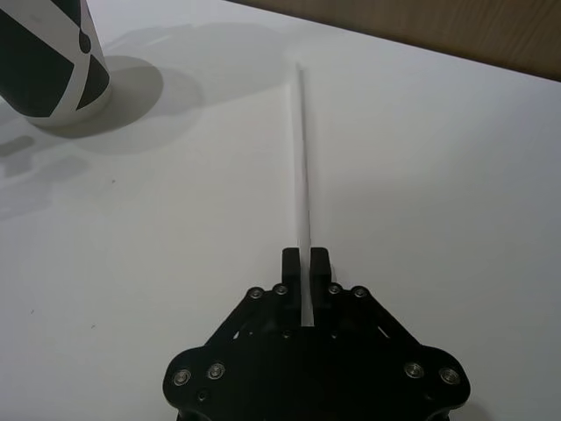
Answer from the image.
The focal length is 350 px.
### Tell me the distance from the viewpoint to the thin white straw at [302, 158]. (in cm) Number only.
22.2

### depth check: the point at [102, 97] vs the point at [12, 333], which is farther
point at [102, 97]

### camera to the point at [486, 314] distance pls
(in cm) Number only.
17.2

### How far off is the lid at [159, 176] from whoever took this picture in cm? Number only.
not visible

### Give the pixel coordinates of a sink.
not in this picture

### Checking: how far is the cup from my camera right now in cm? Number only.
19.4

